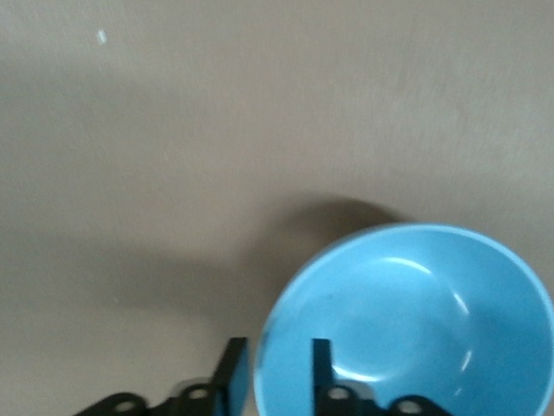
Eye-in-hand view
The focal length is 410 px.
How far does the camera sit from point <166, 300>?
0.216 m
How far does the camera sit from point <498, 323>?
0.184 m
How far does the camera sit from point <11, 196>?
0.202 m
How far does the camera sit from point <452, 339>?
0.199 m
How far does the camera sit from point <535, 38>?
0.192 m
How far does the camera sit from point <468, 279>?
0.187 m
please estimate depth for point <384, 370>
0.205 m
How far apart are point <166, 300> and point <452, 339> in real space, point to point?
0.148 m
